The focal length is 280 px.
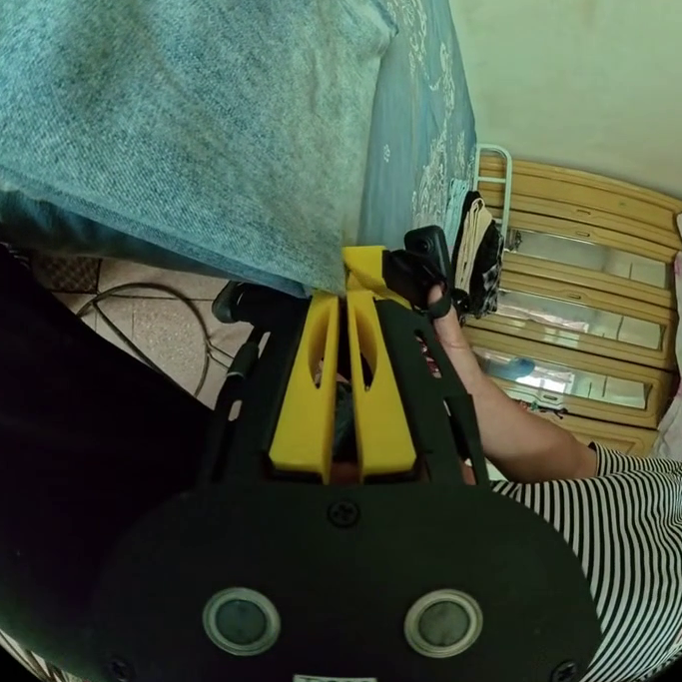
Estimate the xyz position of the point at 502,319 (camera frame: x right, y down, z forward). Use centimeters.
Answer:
(119.6, -13.5, 188.1)

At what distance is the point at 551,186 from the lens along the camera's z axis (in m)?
1.44

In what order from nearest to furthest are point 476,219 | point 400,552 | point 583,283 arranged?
point 400,552
point 476,219
point 583,283

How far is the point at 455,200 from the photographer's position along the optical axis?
3.133 feet

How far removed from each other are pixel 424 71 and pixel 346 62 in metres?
0.50

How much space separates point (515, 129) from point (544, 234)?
2.472 feet

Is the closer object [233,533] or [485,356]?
[233,533]

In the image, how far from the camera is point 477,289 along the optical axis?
132.5 cm

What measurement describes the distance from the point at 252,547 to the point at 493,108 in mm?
1941

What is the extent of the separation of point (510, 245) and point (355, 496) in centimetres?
217.5

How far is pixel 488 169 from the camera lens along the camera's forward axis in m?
1.56

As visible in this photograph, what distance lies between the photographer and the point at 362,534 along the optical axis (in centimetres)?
4.9

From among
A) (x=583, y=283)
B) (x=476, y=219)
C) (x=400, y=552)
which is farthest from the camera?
(x=583, y=283)

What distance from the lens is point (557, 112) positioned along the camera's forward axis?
3.018 feet

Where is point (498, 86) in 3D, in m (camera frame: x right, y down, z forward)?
(0.840, -1.291, 0.928)

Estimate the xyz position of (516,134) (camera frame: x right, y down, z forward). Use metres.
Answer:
(1.134, -1.269, 1.257)

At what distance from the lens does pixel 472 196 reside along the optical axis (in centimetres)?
94.0

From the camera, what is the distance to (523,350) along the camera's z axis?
186.9 centimetres

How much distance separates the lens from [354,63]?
0.712 ft

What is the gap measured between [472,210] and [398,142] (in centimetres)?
66.2

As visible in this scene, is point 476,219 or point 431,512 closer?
point 431,512

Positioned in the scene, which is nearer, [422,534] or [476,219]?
[422,534]

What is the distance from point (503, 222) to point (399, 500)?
2075 millimetres
